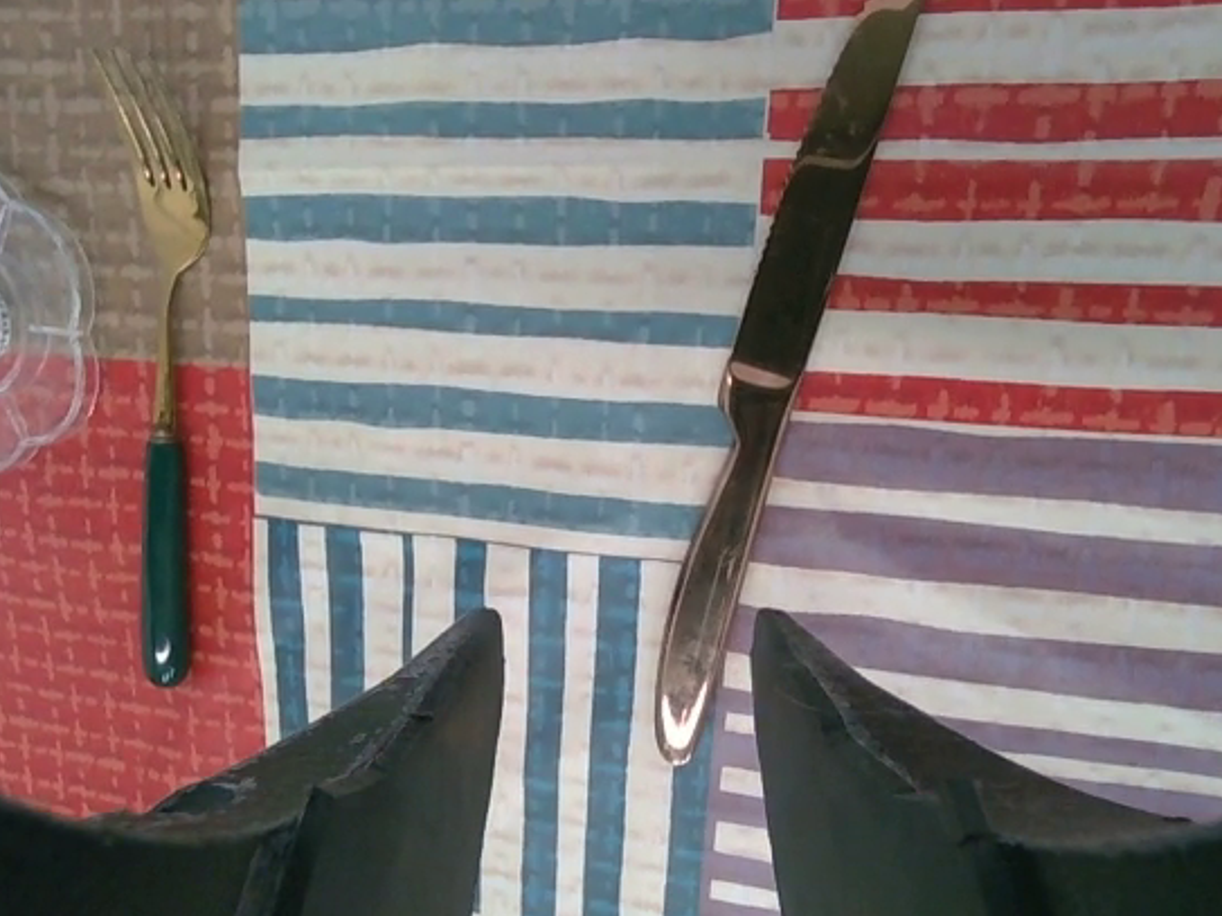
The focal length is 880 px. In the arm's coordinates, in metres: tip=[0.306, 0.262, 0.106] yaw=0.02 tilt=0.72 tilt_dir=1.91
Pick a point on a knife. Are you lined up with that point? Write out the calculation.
Knife: pixel (811, 230)
Spot straight below the gripper: (714, 512)
Error right in the image ≈ 0.022 m
Error up in the image ≈ 0.073 m
Image right, in the arm's axes = (cos(yaw), sin(yaw)) = (cos(0.02), sin(0.02)) = (1.000, 0.020)
Image up, in the arm's axes = (-sin(yaw), cos(yaw)) = (-0.020, 1.000)
Move = error right * image right + error up * image up = 0.022 * (1.000, 0.020) + 0.073 * (-0.020, 1.000) = (0.021, 0.073) m
New position = tip + move = (0.306, 0.262) + (0.021, 0.073) = (0.327, 0.335) m
Length of the move = sqrt(0.021^2 + 0.073^2) = 0.076 m
Lined up (within 0.02 m)? 0.076 >= 0.02, so no
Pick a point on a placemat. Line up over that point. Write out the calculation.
Placemat: pixel (1061, 500)
Spot straight below the gripper: (714, 512)
Error right in the image ≈ 0.086 m
Error up in the image ≈ 0.008 m
Image right, in the arm's axes = (cos(yaw), sin(yaw)) = (cos(0.02), sin(0.02)) = (1.000, 0.020)
Image up, in the arm's axes = (-sin(yaw), cos(yaw)) = (-0.020, 1.000)
Move = error right * image right + error up * image up = 0.086 * (1.000, 0.020) + 0.008 * (-0.020, 1.000) = (0.086, 0.010) m
New position = tip + move = (0.306, 0.262) + (0.086, 0.010) = (0.392, 0.272) m
Length of the move = sqrt(0.086^2 + 0.010^2) = 0.087 m
Lined up before the move (within 0.02 m)? 0.087 >= 0.02, so no
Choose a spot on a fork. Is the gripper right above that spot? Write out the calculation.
Fork: pixel (174, 208)
Spot straight below the gripper: (714, 512)
Error right in the image ≈ -0.164 m
Error up in the image ≈ 0.083 m
Image right, in the arm's axes = (cos(yaw), sin(yaw)) = (cos(0.02), sin(0.02)) = (1.000, 0.020)
Image up, in the arm's axes = (-sin(yaw), cos(yaw)) = (-0.020, 1.000)
Move = error right * image right + error up * image up = -0.164 * (1.000, 0.020) + 0.083 * (-0.020, 1.000) = (-0.166, 0.080) m
New position = tip + move = (0.306, 0.262) + (-0.166, 0.080) = (0.140, 0.342) m
Length of the move = sqrt((-0.166)^2 + 0.080^2) = 0.184 m
Lined up (within 0.02 m)? 0.184 >= 0.02, so no
